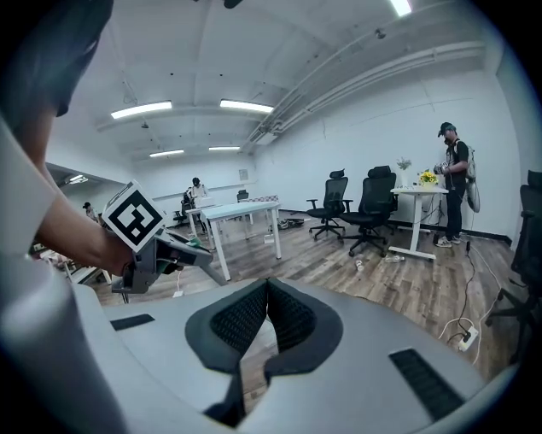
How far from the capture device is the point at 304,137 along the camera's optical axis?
131.44 inches

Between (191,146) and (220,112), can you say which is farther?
(191,146)

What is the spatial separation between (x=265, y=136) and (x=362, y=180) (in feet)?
10.832

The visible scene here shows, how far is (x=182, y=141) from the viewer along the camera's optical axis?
3.844m

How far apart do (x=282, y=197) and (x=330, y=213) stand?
3063 mm

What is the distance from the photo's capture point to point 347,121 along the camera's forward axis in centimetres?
218.9

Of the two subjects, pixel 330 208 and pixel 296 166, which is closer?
pixel 330 208

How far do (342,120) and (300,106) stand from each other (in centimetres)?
126.4

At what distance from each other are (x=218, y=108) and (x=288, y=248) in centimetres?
376.5

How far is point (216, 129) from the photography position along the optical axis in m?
3.737

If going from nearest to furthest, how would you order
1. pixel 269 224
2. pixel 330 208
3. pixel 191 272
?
pixel 191 272 < pixel 330 208 < pixel 269 224

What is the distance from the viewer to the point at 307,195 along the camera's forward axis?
3.786m

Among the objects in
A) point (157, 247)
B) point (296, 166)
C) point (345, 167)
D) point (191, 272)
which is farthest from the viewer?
point (296, 166)

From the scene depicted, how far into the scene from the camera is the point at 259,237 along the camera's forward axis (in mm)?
2561

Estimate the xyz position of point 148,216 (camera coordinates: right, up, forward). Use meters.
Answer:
(-0.159, 0.000, 0.131)

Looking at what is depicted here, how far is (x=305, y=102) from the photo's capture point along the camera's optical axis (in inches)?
104.08

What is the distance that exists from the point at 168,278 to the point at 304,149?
4.206 m

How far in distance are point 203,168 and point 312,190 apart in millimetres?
4438

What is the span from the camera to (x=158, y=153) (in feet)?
10.634

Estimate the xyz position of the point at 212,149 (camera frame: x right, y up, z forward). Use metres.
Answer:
(-2.101, 2.457, 4.114)

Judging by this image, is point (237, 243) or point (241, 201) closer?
point (237, 243)

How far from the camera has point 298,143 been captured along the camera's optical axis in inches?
141.42

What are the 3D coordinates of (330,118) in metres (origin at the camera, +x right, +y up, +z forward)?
(1.450, 2.371, 2.494)
